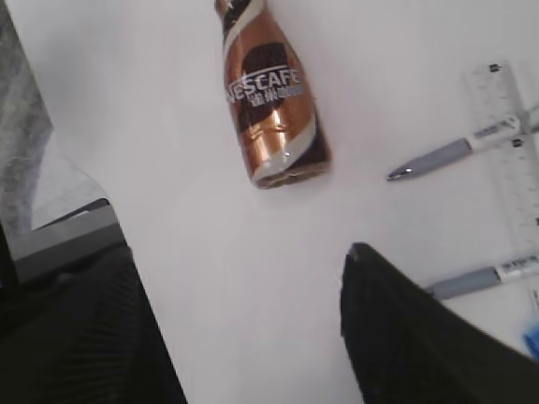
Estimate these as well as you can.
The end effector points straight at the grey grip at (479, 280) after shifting 15.6 cm right and 11.7 cm down.
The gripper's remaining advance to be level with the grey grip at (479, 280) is 13.3 cm.
